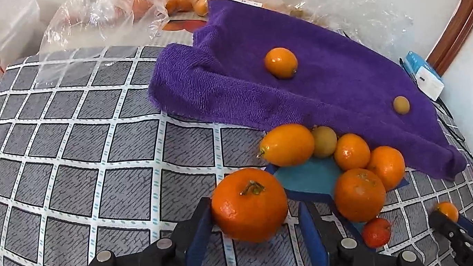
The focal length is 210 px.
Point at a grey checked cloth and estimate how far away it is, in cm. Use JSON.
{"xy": [87, 170], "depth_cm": 11.0}
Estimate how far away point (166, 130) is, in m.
0.143
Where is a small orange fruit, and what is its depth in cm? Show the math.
Pixel: (280, 60)
Edges: (267, 52), (295, 73)
Span in pixels = sqrt((295 - 267)^2 + (73 - 52)^2) = 35 px
Physical span: about 3.5 cm
Depth = focal length * physical span / span in pixels = 210 * 3.5 / 35 = 21.0 cm
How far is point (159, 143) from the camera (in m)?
0.134
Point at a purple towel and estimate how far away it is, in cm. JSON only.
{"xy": [345, 87], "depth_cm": 24.6}
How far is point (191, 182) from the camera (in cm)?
12.9
